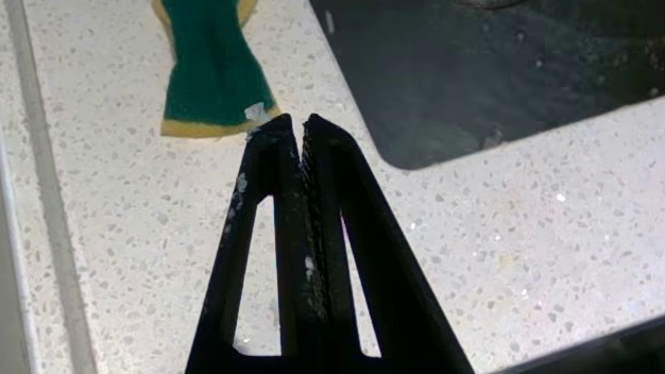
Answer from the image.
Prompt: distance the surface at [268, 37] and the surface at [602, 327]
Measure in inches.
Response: 8.7 inches.

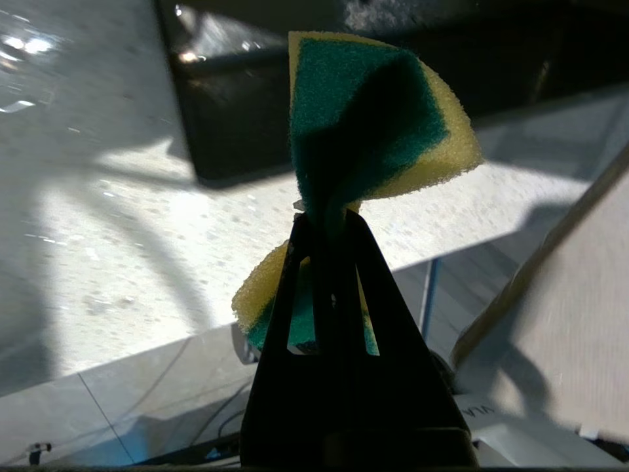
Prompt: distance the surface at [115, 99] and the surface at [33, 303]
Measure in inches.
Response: 4.7 inches.

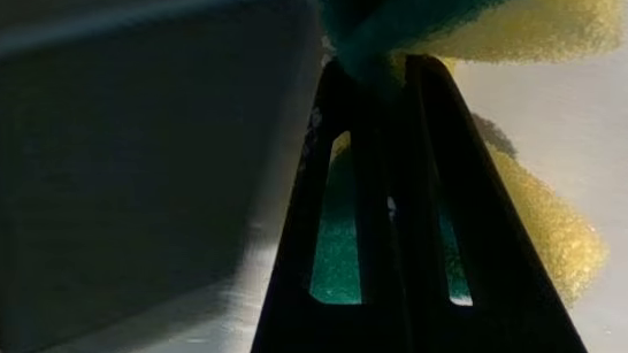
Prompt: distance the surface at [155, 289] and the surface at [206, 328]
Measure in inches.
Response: 1.2 inches.

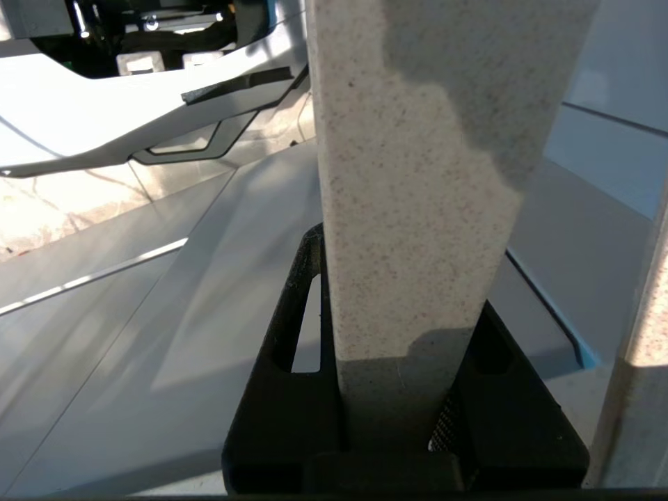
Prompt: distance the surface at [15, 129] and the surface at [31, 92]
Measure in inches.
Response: 2.2 inches.

